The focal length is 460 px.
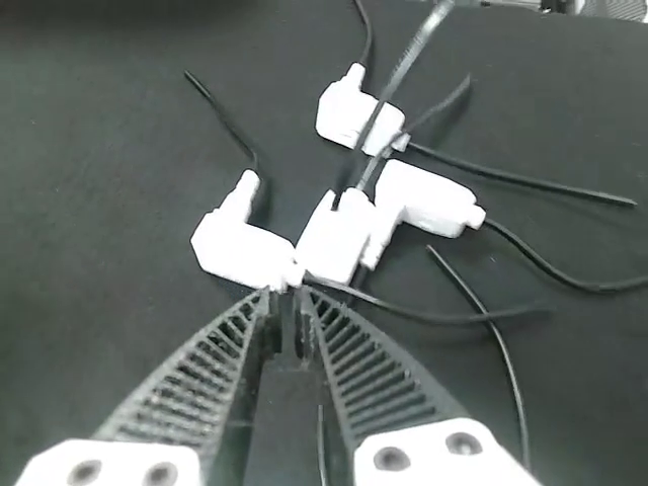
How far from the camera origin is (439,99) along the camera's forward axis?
1.017ft

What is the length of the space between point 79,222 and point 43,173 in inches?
1.93

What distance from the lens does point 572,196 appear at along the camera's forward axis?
26.8cm

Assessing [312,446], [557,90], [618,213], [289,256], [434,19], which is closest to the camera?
[312,446]

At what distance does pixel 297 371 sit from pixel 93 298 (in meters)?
0.11

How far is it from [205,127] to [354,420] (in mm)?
254

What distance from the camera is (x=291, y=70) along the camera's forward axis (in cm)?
32.8

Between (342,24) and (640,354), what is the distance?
0.29 meters

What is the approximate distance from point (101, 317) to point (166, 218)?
0.06 meters

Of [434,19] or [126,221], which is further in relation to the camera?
[434,19]

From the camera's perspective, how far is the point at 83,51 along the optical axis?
1.137 feet

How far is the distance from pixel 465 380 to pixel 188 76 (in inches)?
10.41

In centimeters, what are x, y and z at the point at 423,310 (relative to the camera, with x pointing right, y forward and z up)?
(5.4, 23.4, -3.8)

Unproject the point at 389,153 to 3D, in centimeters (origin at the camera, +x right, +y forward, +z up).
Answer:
(4.4, 28.2, 5.1)

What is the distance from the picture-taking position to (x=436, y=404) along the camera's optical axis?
8.7 centimetres

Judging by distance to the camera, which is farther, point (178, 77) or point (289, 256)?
point (178, 77)

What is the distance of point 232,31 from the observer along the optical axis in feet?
1.16

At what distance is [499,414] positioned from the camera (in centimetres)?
20.8

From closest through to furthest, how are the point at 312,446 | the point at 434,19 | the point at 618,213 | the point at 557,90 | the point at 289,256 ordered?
the point at 312,446
the point at 289,256
the point at 618,213
the point at 557,90
the point at 434,19

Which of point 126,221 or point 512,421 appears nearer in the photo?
point 512,421

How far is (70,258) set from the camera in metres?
0.25

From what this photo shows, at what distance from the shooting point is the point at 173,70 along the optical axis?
332 millimetres

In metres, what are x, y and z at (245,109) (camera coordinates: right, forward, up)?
(-0.049, 0.309, 0.085)
